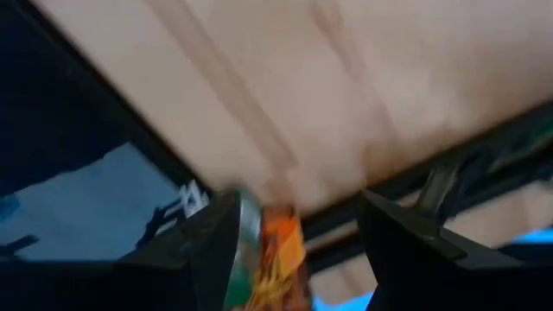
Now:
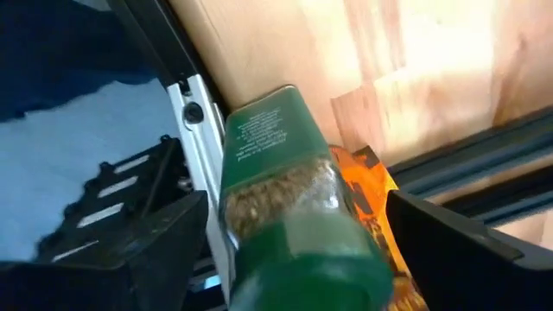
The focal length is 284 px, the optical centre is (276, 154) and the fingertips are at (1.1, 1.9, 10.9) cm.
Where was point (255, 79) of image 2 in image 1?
[219, 175]
